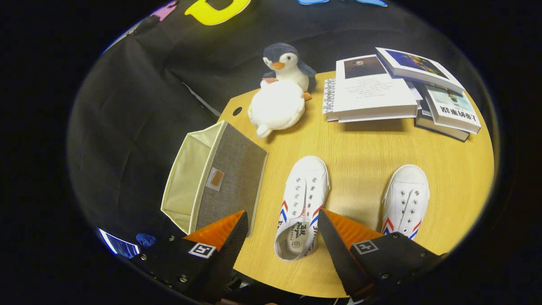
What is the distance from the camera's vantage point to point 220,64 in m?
0.638

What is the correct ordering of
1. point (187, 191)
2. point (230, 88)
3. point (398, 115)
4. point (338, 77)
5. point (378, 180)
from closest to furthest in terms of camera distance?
1. point (398, 115)
2. point (378, 180)
3. point (338, 77)
4. point (187, 191)
5. point (230, 88)

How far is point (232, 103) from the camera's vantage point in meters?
0.793

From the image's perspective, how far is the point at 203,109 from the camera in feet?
3.462

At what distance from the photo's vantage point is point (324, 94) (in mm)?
369

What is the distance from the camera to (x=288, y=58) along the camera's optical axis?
31.9 centimetres

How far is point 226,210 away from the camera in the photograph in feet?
0.865

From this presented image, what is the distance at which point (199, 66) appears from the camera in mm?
670

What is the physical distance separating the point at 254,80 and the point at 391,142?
2.356 feet

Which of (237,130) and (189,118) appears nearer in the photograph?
(237,130)

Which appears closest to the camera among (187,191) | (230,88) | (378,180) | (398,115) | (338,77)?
(398,115)

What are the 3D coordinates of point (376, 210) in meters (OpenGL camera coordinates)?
(0.192, -0.122, -0.202)

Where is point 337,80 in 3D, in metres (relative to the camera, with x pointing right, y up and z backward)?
(0.165, 0.212, -0.308)

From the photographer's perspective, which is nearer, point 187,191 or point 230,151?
point 230,151

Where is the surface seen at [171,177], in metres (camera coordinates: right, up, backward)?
(-0.279, -0.079, -0.338)

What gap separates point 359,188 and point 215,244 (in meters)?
0.267

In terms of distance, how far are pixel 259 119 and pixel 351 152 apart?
26.1 centimetres

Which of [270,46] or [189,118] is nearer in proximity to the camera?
[270,46]

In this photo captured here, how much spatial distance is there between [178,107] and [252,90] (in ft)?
1.895

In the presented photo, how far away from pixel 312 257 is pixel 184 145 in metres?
0.468

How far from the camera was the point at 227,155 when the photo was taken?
0.292 metres

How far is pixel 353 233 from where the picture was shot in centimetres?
8.1

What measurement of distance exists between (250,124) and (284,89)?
0.243 metres
